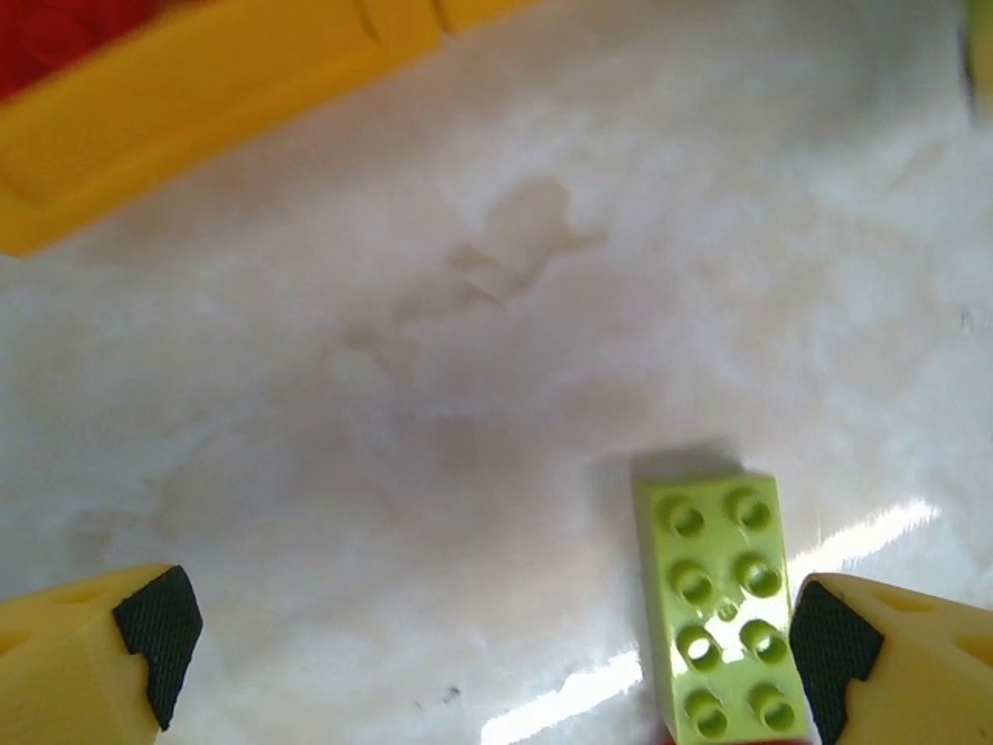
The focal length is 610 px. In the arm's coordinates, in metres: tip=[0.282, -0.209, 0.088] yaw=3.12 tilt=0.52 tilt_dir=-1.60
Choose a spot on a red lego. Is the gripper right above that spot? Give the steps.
Red lego: at (47, 34)
Going straight down, the gripper lands at: (488, 519)
Error right in the picture ≈ -0.112 m
Error up in the picture ≈ 0.123 m
Picture right, in the arm's axes = (cos(yaw), sin(yaw)) = (cos(3.12), sin(3.12)) = (-1.000, 0.022)
Picture up, in the arm's axes = (-sin(yaw), cos(yaw)) = (-0.022, -1.000)
Move = error right × picture right + error up × picture up = -0.112 × (-1.000, 0.022) + 0.123 × (-0.022, -1.000) = (0.109, -0.125) m
Goal = tip + move = (0.282, -0.209) + (0.109, -0.125) = (0.391, -0.334) m
Distance to move = √(0.109² + (-0.125)²) = 0.166 m
Lined up (within 0.02 m)? 0.166 ≥ 0.02, so no
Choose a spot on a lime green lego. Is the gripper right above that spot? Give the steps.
Lime green lego: at (730, 686)
Going straight down, the gripper lands at: (488, 519)
Error right in the picture ≈ 0.060 m
Error up in the picture ≈ -0.038 m
Picture right, in the arm's axes = (cos(yaw), sin(yaw)) = (cos(3.12), sin(3.12)) = (-1.000, 0.022)
Picture up, in the arm's axes = (-sin(yaw), cos(yaw)) = (-0.022, -1.000)
Move = error right × picture right + error up × picture up = 0.060 × (-1.000, 0.022) + (-0.038) × (-0.022, -1.000) = (-0.059, 0.039) m
Goal = tip + move = (0.282, -0.209) + (-0.059, 0.039) = (0.223, -0.170) m
Distance to move = √((-0.059)² + 0.039²) = 0.071 m
Lined up (within 0.02 m)? 0.071 ≥ 0.02, so no
